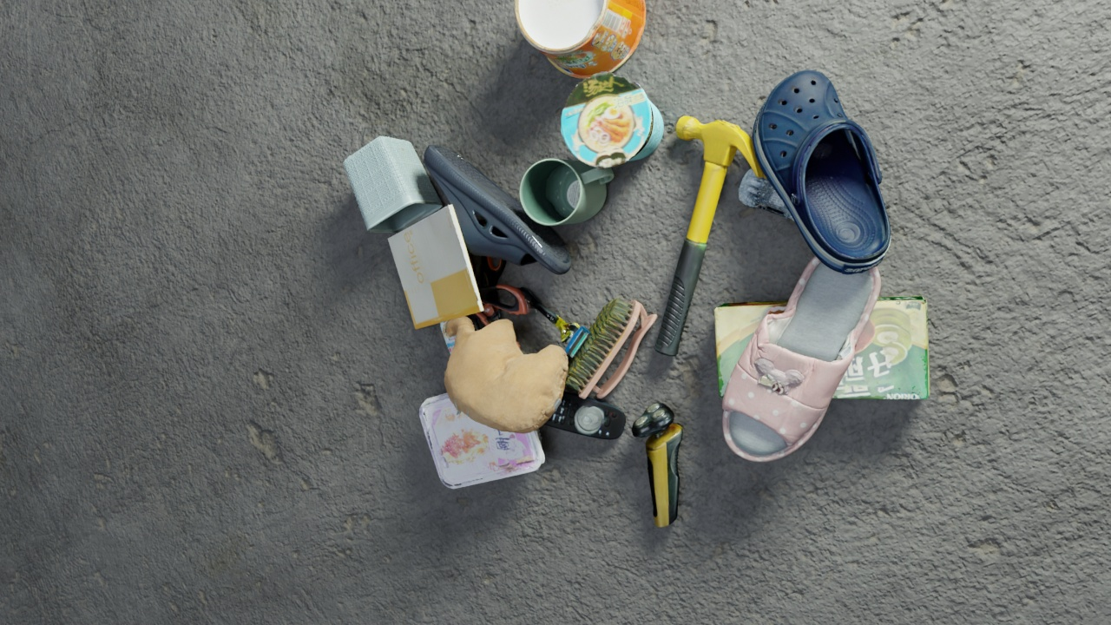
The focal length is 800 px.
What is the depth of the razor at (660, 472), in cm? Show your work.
Opposite edges: (647, 407), (675, 519)
True span across the view ~ 15.4 cm
Span in the image = sqrt((675 - 647)**2 + (519 - 407)**2) = 115 px
Depth = focal length * true span / span in the image = 800 * 15.4 / 115 = 107.1 cm
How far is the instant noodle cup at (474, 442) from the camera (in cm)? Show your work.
Opposite edges: (426, 441), (540, 441)
True span across the view ~ 16.4 cm
Span in the image = 540 - 426 = 114 px
Depth = focal length * true span / span in the image = 800 * 16.4 / 114 = 115.1 cm
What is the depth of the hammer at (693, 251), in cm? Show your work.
Opposite edges: (693, 116), (670, 357)
True span across the view ~ 30.2 cm
Span in the image = sqrt((693 - 670)**2 + (357 - 116)**2) = 242 px
Depth = focal length * true span / span in the image = 800 * 30.2 / 242 = 99.8 cm
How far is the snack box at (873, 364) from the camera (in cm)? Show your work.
Opposite edges: (715, 356), (928, 347)
True span across the view ~ 25.4 cm
Span in the image = sqrt((928 - 715)**2 + (356 - 347)**2) = 213 px
Depth = focal length * true span / span in the image = 800 * 25.4 / 213 = 95.4 cm
